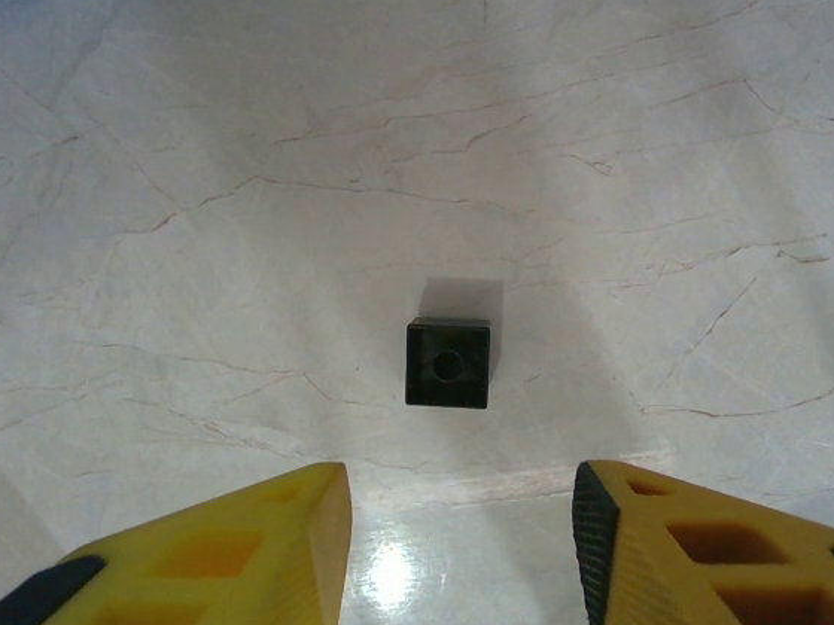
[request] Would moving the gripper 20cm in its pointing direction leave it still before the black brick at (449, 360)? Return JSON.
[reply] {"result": false}
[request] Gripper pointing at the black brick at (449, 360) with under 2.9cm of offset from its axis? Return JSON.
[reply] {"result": false}
